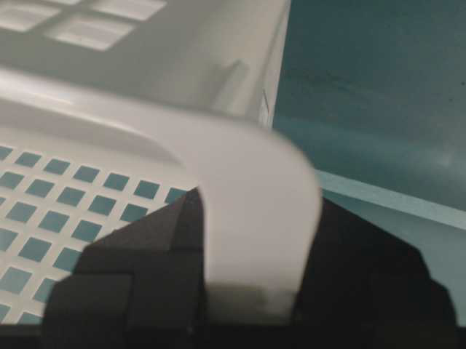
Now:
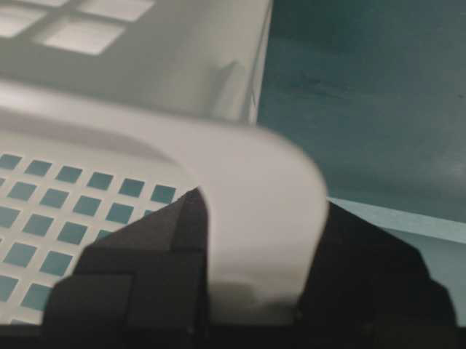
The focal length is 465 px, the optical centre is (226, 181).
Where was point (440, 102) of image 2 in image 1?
[431, 108]
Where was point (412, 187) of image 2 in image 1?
[404, 178]
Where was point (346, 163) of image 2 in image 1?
[352, 153]
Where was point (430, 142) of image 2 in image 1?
[422, 140]
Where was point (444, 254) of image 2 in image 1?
[427, 238]
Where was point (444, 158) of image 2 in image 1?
[432, 155]
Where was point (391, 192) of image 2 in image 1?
[387, 181]
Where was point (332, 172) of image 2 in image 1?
[340, 161]
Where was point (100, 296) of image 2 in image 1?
on the gripper
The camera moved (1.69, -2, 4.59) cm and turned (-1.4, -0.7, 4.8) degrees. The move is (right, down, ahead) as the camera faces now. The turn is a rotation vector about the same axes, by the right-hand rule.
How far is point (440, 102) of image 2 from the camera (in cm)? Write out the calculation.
Same point in image 1: (431, 108)
Lens distortion: small
Without the rotation = (431, 108) rotated by (1.4, 0.7, -4.8) degrees = (431, 79)
Parallax in y = 79 - 102 = -23 px
Pixels from centre = 79 - 181 = -102 px
Depth = (focal length * move down - pixels from centre * move ahead) / parallax = (465 * (-2) - (-102) * 4.59) / (-23) = (-930 - (-468.18)) / (-23) = -461.82 / (-23) = 20.1 cm
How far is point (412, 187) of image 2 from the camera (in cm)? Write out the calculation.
Same point in image 1: (404, 178)
Lens distortion: small
Without the rotation = (404, 178) rotated by (1.4, 0.7, -4.8) degrees = (409, 151)
Parallax in y = 151 - 187 = -36 px
Pixels from centre = 151 - 181 = -30 px
Depth = (focal length * move down - pixels from centre * move ahead) / parallax = (465 * (-2) - (-30) * 4.59) / (-36) = (-930 - (-137.7)) / (-36) = -792.3 / (-36) = 22.0 cm
